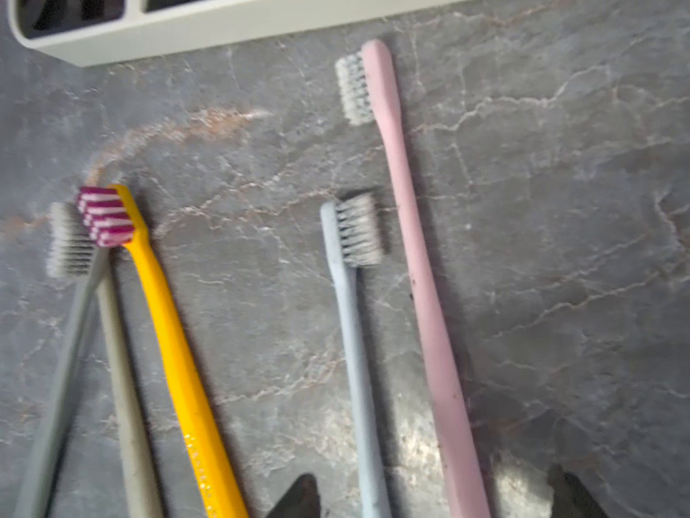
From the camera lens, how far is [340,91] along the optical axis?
0.140 meters

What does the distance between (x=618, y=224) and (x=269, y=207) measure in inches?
4.47

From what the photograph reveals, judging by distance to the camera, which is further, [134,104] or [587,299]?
[134,104]

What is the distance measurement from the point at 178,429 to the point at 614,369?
0.165 m

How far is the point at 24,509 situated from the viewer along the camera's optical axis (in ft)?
0.762

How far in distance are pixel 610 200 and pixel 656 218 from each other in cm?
1.2

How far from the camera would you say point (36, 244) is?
234mm

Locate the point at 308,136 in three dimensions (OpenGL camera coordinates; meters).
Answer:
(-0.011, 0.039, -0.148)

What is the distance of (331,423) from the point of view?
0.146 meters

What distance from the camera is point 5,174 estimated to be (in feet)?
0.808

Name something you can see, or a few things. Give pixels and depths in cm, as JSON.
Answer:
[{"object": "pink toothbrush", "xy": [436, 314], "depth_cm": 11.7}, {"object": "yellow toothbrush", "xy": [184, 366], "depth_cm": 17.4}, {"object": "pale blue toothbrush", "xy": [358, 366], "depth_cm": 13.3}, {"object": "grey toothbrush", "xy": [58, 378], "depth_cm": 21.2}, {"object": "olive toothbrush", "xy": [125, 392], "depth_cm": 19.4}]

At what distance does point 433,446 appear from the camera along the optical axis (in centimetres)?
12.6

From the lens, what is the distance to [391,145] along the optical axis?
0.123m

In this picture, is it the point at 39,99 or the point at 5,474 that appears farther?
the point at 5,474

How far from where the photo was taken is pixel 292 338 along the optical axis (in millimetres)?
154

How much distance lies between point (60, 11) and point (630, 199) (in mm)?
216

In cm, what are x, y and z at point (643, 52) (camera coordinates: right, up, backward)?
(7.4, 4.8, -9.2)

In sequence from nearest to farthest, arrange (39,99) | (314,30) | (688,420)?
(688,420)
(314,30)
(39,99)
